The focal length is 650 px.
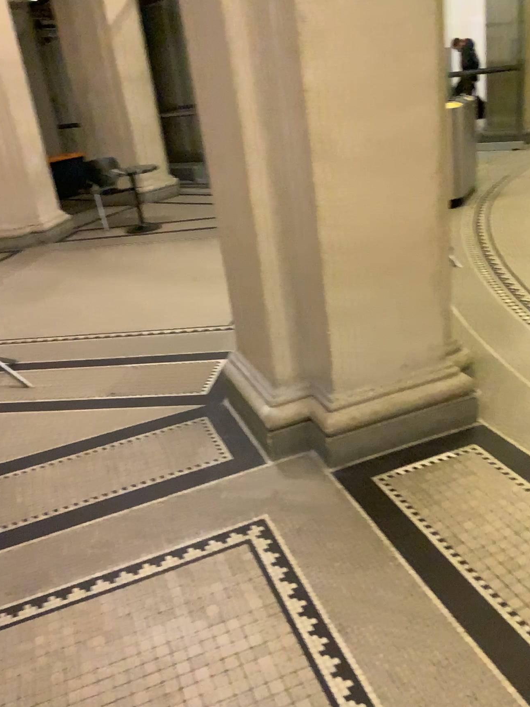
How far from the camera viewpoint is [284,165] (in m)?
2.42

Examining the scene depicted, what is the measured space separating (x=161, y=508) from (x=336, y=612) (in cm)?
91

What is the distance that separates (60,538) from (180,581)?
58 centimetres

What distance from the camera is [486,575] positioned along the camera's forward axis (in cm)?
201

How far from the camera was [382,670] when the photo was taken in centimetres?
176

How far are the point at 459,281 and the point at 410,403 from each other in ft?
6.91

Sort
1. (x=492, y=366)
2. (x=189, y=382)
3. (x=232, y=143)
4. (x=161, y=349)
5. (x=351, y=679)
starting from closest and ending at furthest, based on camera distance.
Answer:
(x=351, y=679) < (x=232, y=143) < (x=492, y=366) < (x=189, y=382) < (x=161, y=349)

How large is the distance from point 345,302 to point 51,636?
1546mm

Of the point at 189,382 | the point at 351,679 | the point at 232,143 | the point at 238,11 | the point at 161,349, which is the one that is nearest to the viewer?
the point at 351,679

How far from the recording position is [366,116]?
90.8 inches

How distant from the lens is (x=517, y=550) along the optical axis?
2.08m

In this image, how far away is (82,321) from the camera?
4835mm

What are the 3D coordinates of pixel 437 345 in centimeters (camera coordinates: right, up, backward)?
(74, 3, -279)

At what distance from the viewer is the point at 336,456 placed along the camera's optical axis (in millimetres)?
2682

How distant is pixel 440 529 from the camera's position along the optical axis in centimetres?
223

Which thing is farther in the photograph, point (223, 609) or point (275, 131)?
point (275, 131)

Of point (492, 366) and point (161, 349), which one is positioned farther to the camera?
point (161, 349)

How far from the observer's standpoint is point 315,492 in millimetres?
2535

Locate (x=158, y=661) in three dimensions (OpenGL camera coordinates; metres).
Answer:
(-0.31, -0.89, -1.89)

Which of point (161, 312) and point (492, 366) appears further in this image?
point (161, 312)

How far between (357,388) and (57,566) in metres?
1.33

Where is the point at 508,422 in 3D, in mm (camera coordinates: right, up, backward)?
(1043, -295, -2786)

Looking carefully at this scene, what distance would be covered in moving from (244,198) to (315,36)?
682mm
